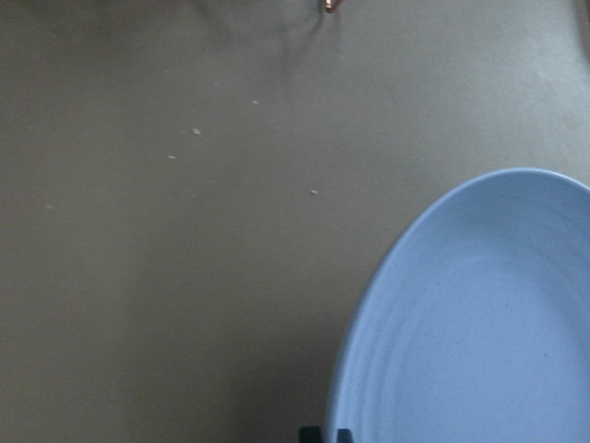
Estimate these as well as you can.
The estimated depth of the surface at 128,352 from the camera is 18.6 centimetres.
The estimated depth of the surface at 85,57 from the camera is 19.6 centimetres.
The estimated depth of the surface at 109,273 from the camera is 18.7 centimetres.
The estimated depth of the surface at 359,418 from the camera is 16.6 centimetres.
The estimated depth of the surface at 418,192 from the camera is 26.6 centimetres.
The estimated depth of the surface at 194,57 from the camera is 21.8 centimetres.
